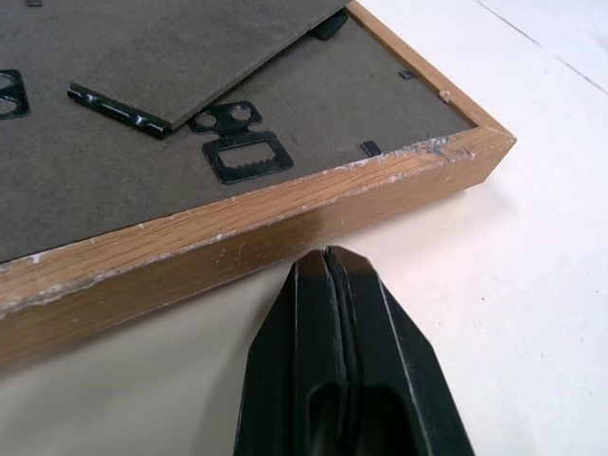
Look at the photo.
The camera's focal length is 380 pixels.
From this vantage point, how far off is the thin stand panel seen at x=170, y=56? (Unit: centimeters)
around 12.2 cm
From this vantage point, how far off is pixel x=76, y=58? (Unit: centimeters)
around 11.7 cm
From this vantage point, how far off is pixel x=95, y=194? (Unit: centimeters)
around 8.9 cm
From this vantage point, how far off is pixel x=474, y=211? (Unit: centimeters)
around 14.0 cm
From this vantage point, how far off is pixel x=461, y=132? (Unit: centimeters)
around 12.1 cm
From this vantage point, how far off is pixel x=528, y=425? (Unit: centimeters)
around 9.4 cm
